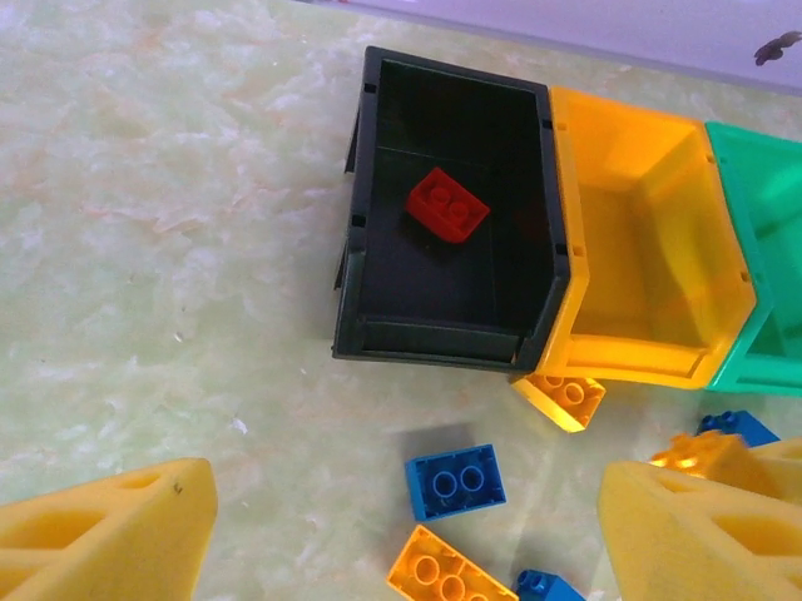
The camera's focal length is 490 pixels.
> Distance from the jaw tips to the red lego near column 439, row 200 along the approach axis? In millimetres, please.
To be level with the red lego near column 439, row 200, the gripper must still advance 258 millimetres.
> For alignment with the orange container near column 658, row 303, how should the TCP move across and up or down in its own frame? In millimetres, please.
The sideways and vertical offset from the gripper's axis to the orange container near column 658, row 303 is 179 millimetres right and 101 millimetres down.
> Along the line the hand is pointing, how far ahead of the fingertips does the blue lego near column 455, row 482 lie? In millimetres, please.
For the fingertips to be even with the blue lego near column 455, row 482, the arm must advance 116 millimetres.
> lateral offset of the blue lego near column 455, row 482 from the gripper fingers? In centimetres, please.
The left/right gap between the gripper fingers and the blue lego near column 455, row 482 measures 2.6 centimetres right.
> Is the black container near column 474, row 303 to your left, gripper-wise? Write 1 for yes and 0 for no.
0
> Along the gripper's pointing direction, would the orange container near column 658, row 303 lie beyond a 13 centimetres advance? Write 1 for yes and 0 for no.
1
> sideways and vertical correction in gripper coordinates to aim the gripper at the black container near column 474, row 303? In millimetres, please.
In gripper coordinates, pointing the fingers straight at the black container near column 474, row 303 calls for a shift of 44 millimetres right and 91 millimetres down.
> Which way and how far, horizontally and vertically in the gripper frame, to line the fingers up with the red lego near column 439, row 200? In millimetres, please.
The in-plane displacement from the gripper axis to the red lego near column 439, row 200 amounts to 20 millimetres right and 32 millimetres down.
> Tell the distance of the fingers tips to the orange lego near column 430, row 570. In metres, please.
The straight-line distance between the gripper tips and the orange lego near column 430, row 570 is 0.188 metres.
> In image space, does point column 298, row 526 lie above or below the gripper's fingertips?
In the picture, point column 298, row 526 is below the gripper's fingertips.
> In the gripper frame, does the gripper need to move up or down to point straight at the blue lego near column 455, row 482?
In the gripper's frame, pointing straight at the blue lego near column 455, row 482 requires the gripper to move down.
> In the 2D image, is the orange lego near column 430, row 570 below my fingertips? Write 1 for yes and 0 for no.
1.
